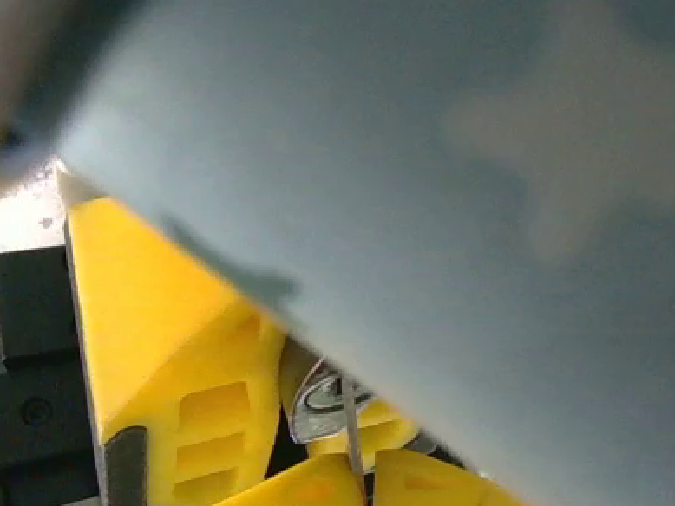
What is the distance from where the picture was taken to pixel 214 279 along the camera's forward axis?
8.1 centimetres

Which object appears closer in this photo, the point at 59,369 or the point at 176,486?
the point at 176,486

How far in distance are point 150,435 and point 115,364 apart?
0.036 ft

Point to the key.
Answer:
[353,428]

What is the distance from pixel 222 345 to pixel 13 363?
0.078 meters

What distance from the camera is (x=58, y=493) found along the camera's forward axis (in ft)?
0.464

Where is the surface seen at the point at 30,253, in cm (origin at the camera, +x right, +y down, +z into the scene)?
(-6.6, 0.0, 14.7)

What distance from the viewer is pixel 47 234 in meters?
0.726

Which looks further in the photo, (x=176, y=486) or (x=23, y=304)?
(x=23, y=304)

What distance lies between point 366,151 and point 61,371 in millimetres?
121

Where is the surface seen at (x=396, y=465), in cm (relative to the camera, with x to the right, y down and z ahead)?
(0.7, 2.6, 8.4)

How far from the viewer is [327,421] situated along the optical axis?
9.9cm

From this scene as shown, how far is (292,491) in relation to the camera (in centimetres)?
7.8

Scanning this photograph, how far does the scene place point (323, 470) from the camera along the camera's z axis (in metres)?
0.084

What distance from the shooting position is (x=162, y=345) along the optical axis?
3.27 inches

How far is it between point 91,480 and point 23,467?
14 millimetres

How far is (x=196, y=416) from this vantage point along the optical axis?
0.093 meters

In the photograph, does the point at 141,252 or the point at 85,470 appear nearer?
the point at 141,252
